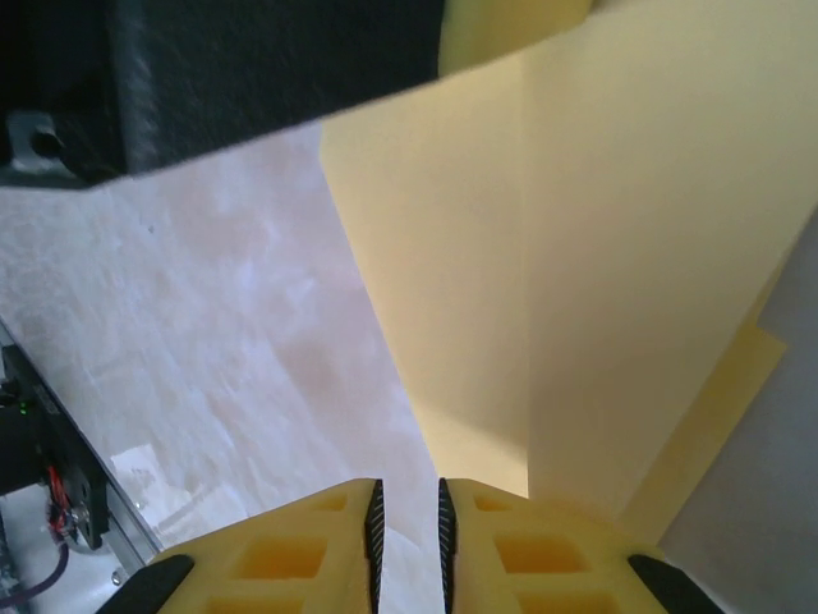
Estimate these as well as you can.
The paper at (614, 269) stays where it is. Does the circuit board at (38, 448) need to be moved left or right to reach it?

right

Based on this camera view, which vertical direction (up or down) moves the gripper away from the paper at (614, 269)?

down

To end up at the paper at (614, 269), does the circuit board at (38, 448) have to move farther from the camera or closer to it?

closer

